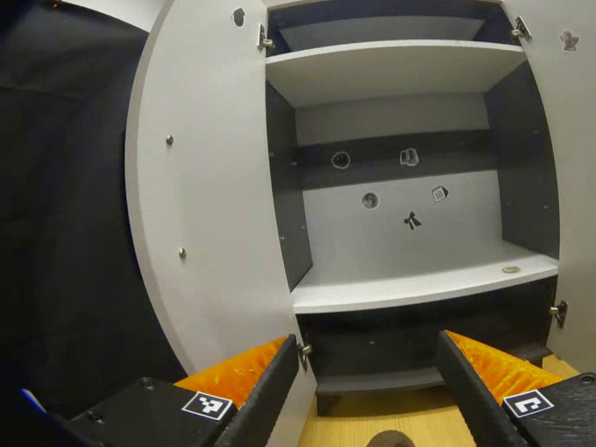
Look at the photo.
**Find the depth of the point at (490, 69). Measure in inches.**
Around 16.0 inches.

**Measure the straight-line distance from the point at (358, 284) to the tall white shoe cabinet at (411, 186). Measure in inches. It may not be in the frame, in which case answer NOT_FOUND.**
My estimate is 12.2 inches.

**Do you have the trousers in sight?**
No.

